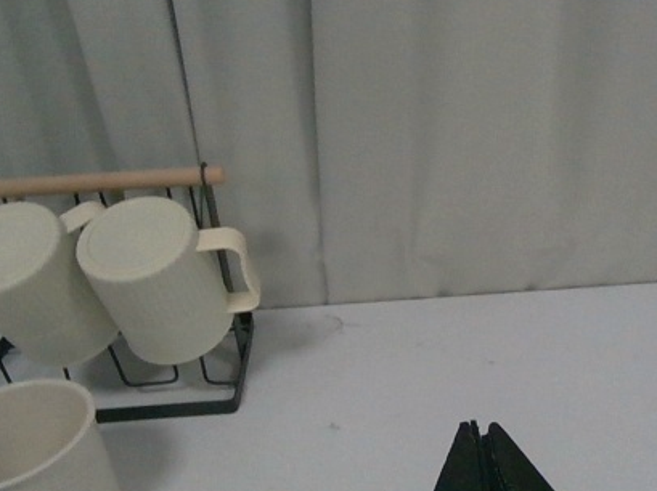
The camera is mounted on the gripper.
**At what distance from the camera does the spot at 23,122 appear (cm)? A rough figure will do.**
Approx. 52 cm.

**Give the 3D distance separating the spot at 23,122 and the spot at 248,328. I need it in cm. A rough figure will do.**
Approx. 25 cm.

**How far back from the lens is the spot at 558,286 (cm)? A rough figure will do.**
Approx. 63 cm.

